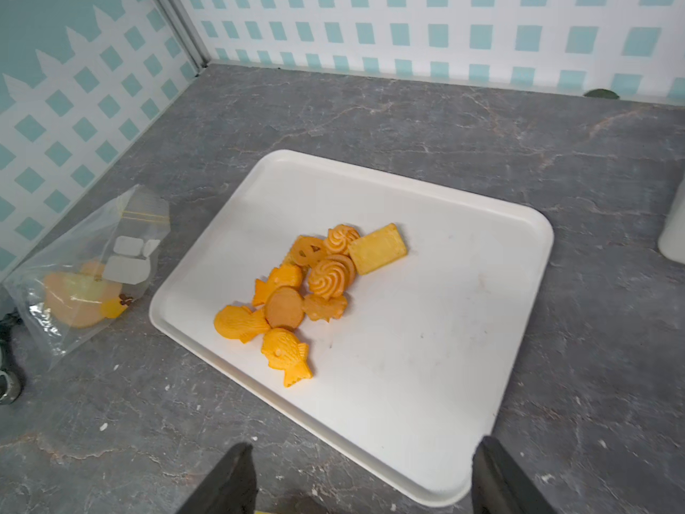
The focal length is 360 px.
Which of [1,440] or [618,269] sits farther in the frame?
[1,440]

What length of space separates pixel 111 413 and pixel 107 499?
7.8 cm

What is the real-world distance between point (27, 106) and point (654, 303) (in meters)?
0.865

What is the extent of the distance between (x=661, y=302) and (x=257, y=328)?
36.7 centimetres

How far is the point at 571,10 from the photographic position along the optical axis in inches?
16.49

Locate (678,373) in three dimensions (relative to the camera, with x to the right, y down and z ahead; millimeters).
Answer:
(258, 84, 260)

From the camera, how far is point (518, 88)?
51.4 cm

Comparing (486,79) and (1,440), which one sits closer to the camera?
(1,440)

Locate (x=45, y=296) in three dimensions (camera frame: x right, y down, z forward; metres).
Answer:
(-0.333, 0.042, 0.418)

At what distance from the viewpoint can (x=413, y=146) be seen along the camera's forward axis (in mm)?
471

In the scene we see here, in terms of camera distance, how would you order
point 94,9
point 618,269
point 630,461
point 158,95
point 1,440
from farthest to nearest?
point 158,95
point 94,9
point 1,440
point 618,269
point 630,461

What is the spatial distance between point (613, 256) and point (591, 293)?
0.044 metres

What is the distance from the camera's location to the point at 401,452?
0.285m

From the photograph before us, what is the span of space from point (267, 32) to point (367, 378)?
0.622 metres

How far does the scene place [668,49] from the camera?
396 millimetres

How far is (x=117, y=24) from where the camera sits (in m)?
0.675

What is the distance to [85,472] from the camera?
356mm

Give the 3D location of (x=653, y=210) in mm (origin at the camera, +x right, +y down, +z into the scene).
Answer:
(302, -41, 333)

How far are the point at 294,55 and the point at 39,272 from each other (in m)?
0.518

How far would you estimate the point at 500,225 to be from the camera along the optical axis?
36.7 centimetres

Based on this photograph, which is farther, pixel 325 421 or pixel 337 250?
pixel 337 250

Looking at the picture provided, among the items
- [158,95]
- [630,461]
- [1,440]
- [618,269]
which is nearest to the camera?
[630,461]

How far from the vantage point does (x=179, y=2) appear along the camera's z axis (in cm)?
73.0
